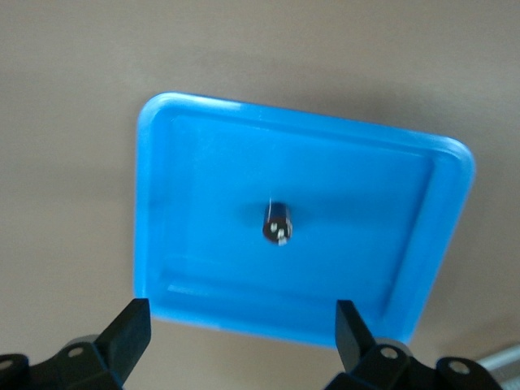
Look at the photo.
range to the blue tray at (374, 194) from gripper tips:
0.237 meters
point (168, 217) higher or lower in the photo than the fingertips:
higher
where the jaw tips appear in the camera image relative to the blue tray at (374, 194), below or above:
below
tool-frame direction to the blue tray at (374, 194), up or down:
up
